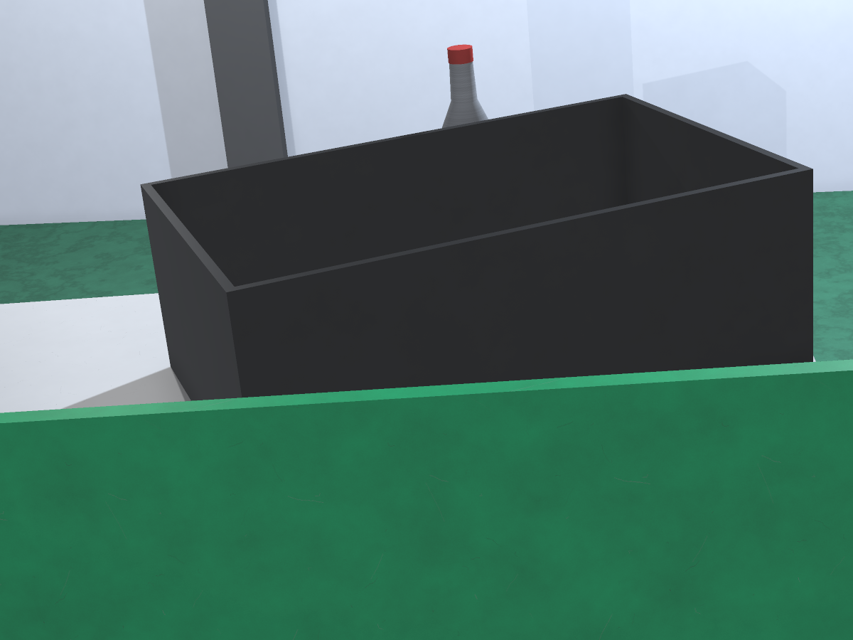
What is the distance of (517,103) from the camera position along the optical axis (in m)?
4.135

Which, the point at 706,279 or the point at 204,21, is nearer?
the point at 706,279

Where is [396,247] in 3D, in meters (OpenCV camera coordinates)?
(-0.036, -0.086, 1.844)

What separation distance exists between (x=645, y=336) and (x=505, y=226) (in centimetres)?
39.1

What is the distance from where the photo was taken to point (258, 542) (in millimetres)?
1247

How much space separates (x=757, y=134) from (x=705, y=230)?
8.662ft

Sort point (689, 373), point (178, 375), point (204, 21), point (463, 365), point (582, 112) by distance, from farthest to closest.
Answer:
point (204, 21), point (582, 112), point (178, 375), point (463, 365), point (689, 373)

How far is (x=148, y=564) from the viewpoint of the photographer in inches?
49.62

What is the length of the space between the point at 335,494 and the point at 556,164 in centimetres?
76.9

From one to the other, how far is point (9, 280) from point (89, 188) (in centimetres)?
48.8

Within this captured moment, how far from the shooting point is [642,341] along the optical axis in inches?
60.59

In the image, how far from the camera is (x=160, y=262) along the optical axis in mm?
1703

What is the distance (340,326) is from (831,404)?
457 millimetres

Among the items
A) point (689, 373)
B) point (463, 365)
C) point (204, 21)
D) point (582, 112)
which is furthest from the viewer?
point (204, 21)

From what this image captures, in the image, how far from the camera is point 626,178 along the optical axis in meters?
1.924

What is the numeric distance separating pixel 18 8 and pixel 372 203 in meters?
2.748

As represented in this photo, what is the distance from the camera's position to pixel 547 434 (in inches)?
47.16

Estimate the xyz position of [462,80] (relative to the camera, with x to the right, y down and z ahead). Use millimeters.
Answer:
(43, -285, 1849)

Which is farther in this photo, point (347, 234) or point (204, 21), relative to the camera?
point (204, 21)

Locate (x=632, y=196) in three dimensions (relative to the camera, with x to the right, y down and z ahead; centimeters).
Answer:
(25.3, -15.2, 192.0)

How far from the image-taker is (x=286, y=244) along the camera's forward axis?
179.4 cm

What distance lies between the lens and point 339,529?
1239 mm
